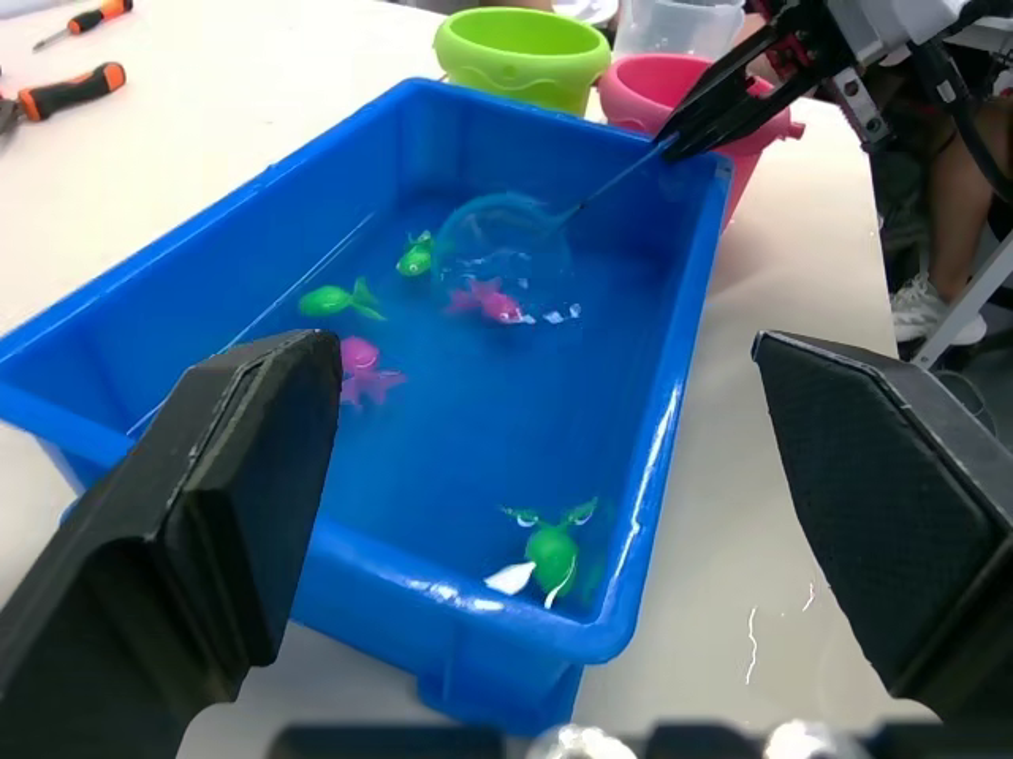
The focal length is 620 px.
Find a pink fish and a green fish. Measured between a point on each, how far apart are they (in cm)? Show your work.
Pink fish: pixel (483, 296), depth: about 30.1 cm
Green fish: pixel (325, 301), depth: about 28.3 cm
Gap in the image plane: about 7.2 cm
Depth gap = 30.1 - 28.3 = 1.8 cm
Distance = sqrt(gap in the image plane^2 + depth gap^2) = sqrt(7.2^2 + 1.8^2) = 7.4 cm
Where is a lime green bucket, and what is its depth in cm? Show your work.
Position in the image: (518, 64)
Edges: (438, 31), (599, 74)
Size in the image = sqrt((599 - 438)^2 + (74 - 31)^2) = 167 px
Actual size: about 10.2 cm
Distance from the camera = focal length * actual size / size in the image = 620 * 10.2 / 167 = 37.9 cm
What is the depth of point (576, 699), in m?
0.189
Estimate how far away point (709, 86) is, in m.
0.271
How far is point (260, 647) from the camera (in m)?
0.068
